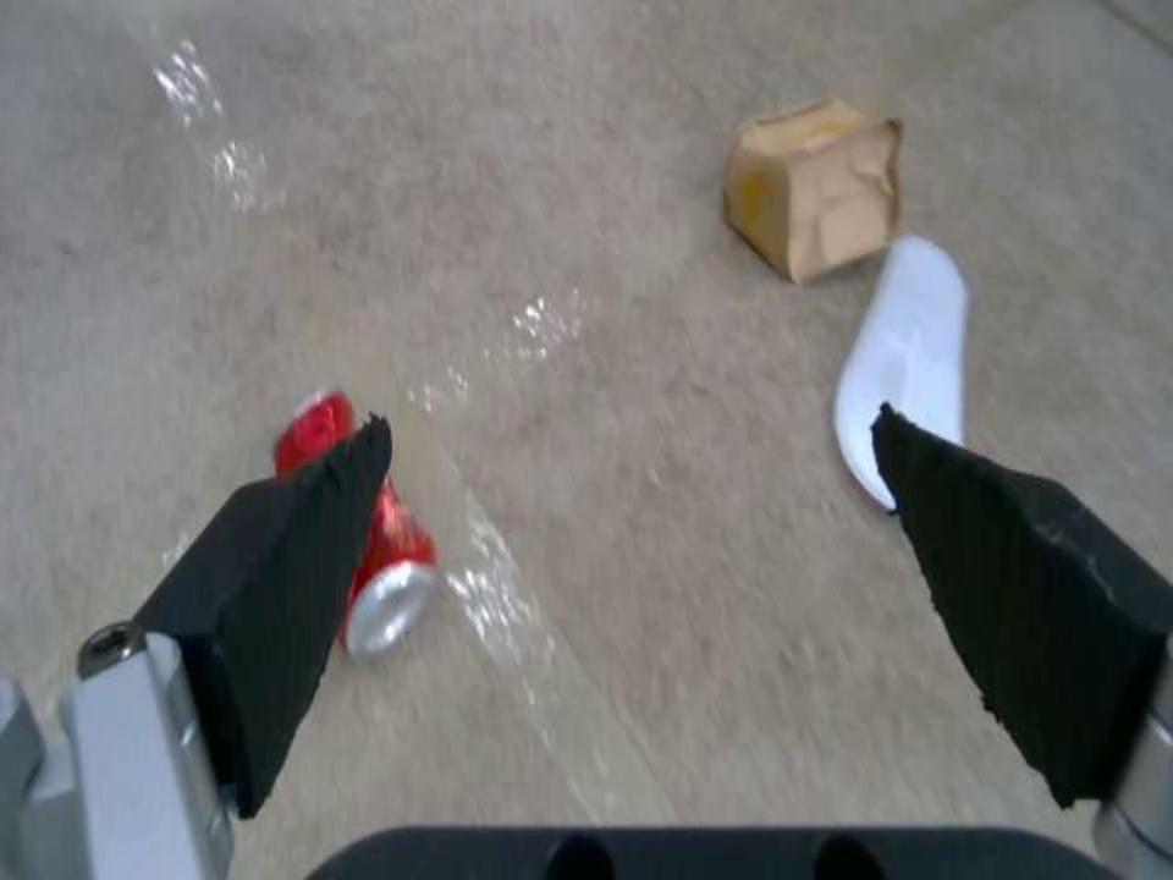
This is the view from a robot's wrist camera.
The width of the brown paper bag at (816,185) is 168 millimetres.
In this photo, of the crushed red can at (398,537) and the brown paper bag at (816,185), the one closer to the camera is the crushed red can.
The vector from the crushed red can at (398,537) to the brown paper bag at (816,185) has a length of 418 millimetres.
